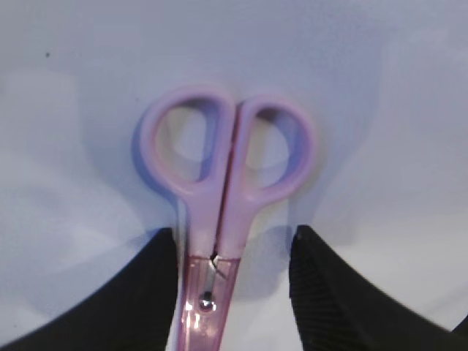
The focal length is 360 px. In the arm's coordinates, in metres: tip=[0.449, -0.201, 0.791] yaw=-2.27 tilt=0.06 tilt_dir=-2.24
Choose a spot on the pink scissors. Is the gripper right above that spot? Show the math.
Pink scissors: at (223, 204)
Where the gripper would land: (231, 237)
Gap right in the picture ≈ -0.002 m
Gap up in the picture ≈ 0.014 m
Picture right, in the arm's axes = (cos(yaw), sin(yaw)) = (cos(-2.27), sin(-2.27)) = (-0.644, -0.765)
Picture up, in the arm's axes = (-sin(yaw), cos(yaw)) = (0.765, -0.644)
Move = gap right × picture right + gap up × picture up = -0.002 × (-0.644, -0.765) + 0.014 × (0.765, -0.644) = (0.012, -0.007) m
Goal = tip + move = (0.449, -0.201) + (0.012, -0.007) = (0.461, -0.208) m
Length of the move = √(0.012² + (-0.007)²) = 0.014 m
Lined up (within 0.02 m)? 0.014 < 0.02, so yes
